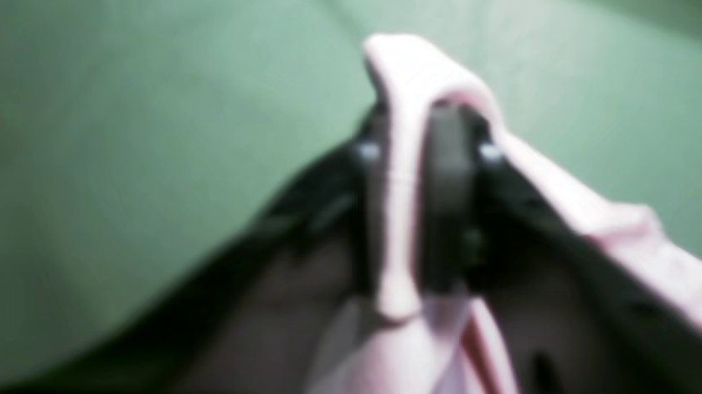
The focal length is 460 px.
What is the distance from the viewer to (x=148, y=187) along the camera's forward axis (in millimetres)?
311

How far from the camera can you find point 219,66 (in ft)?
1.131

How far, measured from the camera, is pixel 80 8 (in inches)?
14.67

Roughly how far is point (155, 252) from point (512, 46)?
28.7cm

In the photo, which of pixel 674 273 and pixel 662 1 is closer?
pixel 674 273

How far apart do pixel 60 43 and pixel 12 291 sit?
0.601 ft

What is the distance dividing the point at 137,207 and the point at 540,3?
33.7cm

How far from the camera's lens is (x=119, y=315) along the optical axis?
28.2 cm

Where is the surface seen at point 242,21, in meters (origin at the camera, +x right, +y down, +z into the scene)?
(-0.083, -0.138, 0.360)

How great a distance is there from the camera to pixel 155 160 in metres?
0.318

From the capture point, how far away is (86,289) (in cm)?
28.9

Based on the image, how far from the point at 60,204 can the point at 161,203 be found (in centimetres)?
6.1

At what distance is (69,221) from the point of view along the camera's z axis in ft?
1.003

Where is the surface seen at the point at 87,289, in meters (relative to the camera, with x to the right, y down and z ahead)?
(-0.149, 0.052, 0.289)

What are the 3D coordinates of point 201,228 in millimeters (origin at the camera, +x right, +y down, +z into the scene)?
(-90, 19, 298)

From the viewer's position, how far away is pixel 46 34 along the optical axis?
0.364 metres

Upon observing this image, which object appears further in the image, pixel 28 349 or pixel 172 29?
pixel 172 29

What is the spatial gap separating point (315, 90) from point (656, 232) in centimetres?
25.1

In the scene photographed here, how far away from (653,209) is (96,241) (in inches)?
13.90

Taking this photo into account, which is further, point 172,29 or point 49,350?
point 172,29

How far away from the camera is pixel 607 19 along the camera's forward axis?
1.121 ft
